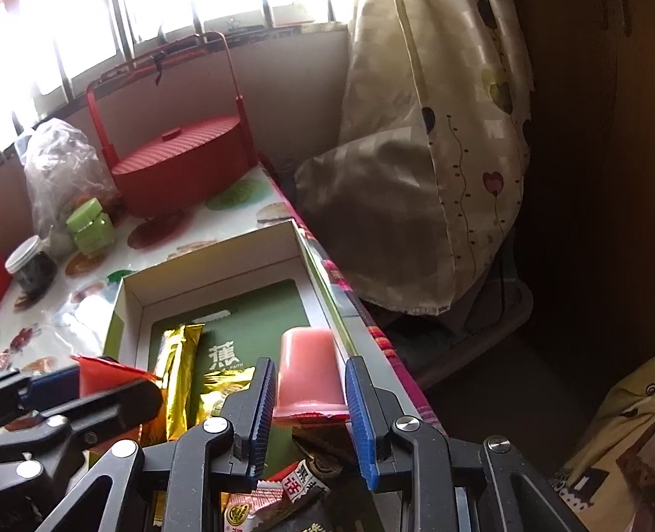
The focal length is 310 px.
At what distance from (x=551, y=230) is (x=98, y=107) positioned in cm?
97.2

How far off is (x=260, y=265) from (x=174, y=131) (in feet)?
0.984

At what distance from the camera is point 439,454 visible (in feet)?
0.204

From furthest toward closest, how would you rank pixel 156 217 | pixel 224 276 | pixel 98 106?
pixel 98 106 → pixel 156 217 → pixel 224 276

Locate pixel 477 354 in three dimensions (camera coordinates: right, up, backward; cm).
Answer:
(29.4, -16.5, -52.4)

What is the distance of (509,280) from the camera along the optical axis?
0.540 m

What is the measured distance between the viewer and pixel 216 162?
14.33 inches

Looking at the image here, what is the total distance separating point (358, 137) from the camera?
1.872 ft

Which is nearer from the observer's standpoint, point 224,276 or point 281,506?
point 281,506

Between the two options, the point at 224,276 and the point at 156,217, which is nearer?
the point at 224,276

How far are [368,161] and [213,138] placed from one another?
0.262 meters

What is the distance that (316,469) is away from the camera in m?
0.101

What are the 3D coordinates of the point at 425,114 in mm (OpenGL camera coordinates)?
(155, 238, -420)

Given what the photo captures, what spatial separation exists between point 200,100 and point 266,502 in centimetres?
59.7

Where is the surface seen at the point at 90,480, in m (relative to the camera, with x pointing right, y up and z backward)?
(-0.056, -0.051, -0.042)

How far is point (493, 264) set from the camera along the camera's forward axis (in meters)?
0.535

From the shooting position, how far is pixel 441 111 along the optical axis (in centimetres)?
41.5

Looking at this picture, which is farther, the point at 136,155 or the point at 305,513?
the point at 136,155

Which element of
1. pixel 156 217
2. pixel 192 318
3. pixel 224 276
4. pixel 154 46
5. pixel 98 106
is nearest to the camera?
pixel 192 318

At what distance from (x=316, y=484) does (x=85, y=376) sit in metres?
0.104

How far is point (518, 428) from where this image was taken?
605 millimetres

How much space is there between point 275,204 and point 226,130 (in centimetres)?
14.3

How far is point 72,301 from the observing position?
0.815 ft
